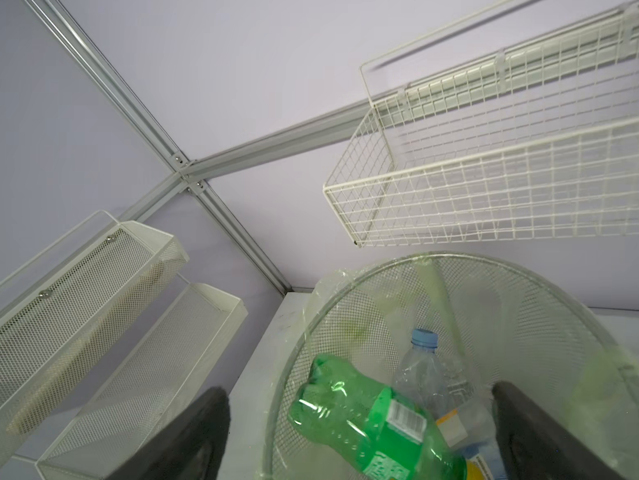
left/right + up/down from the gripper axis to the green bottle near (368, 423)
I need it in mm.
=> 9 millimetres to the right; 149 millimetres down.
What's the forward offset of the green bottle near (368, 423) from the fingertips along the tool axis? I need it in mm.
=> Roughly 86 millimetres.
